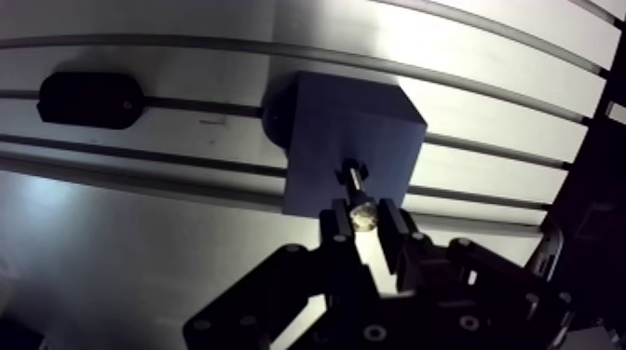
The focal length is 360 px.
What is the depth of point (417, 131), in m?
0.193
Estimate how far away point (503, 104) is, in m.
0.252
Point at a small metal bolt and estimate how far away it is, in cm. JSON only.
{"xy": [468, 321], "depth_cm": 8.0}
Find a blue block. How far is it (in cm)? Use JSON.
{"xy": [360, 123], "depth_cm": 19.2}
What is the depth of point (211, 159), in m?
0.295
